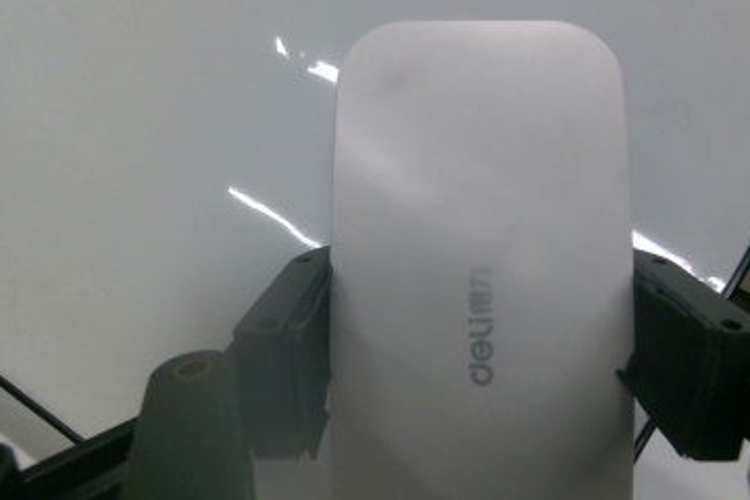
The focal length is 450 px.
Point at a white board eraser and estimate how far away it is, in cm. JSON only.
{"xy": [482, 321], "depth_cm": 8.6}
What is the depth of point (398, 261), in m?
0.088
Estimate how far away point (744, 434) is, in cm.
6.9
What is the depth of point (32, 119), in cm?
17.3
